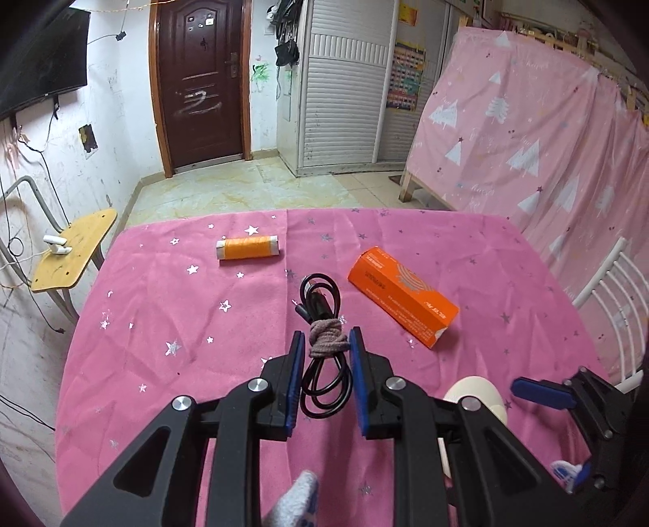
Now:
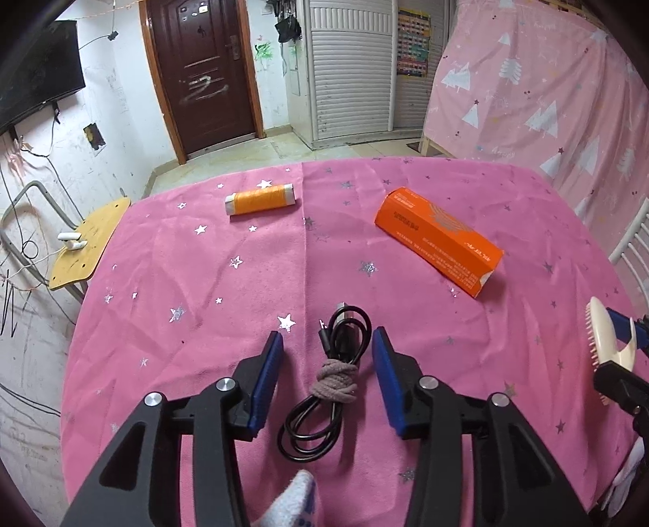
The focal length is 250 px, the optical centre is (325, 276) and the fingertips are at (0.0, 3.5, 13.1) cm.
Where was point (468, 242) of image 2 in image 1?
[427, 301]
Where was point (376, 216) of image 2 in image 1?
[349, 273]
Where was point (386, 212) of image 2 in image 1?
[358, 271]
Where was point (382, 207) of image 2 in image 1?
[355, 266]
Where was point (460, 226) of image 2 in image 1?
[422, 286]
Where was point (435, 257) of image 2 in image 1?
[398, 313]
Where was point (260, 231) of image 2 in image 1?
[246, 279]
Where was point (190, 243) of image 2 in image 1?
[182, 282]
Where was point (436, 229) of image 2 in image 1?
[400, 289]
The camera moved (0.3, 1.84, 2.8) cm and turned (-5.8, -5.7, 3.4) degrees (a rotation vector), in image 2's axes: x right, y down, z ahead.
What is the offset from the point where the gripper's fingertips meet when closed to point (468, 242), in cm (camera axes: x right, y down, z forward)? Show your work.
Same point in image 1: (427, 301)
Lens distortion: too large to triangulate
Depth ≈ 14.1 cm
Right of the camera ≈ 9.2 cm
Down from the camera ≈ -2.2 cm
Offset = (right, down, depth) - fingertips = (9.2, -2.2, 14.1) - (0.0, 3.5, 13.1) = (9.2, -5.7, 1.0) cm
Would closing now pinch that exact spot? no
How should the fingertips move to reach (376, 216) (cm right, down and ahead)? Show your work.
Same point in image 1: (349, 273)
Lens distortion: too large to triangulate
Depth ≈ 17.7 cm
Right of the camera ≈ 3.7 cm
Down from the camera ≈ -4.4 cm
Offset = (right, down, depth) - fingertips = (3.7, -4.4, 17.7) - (0.0, 3.5, 13.1) = (3.7, -7.9, 4.6) cm
Would closing now pinch that exact spot? no
